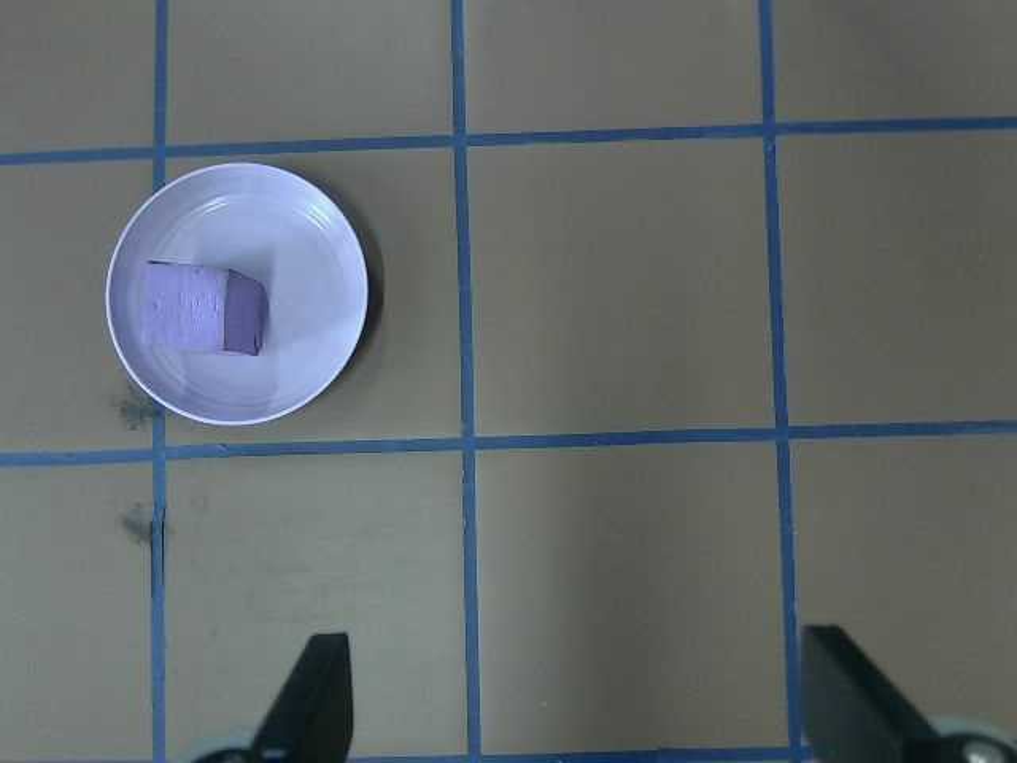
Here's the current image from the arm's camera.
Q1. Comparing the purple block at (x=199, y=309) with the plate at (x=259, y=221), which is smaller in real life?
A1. the purple block

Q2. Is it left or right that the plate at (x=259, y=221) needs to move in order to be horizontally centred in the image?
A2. right

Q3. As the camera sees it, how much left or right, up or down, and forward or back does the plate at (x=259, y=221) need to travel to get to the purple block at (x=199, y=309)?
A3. left by 1.8 cm, down by 7.5 cm, back by 6.8 cm

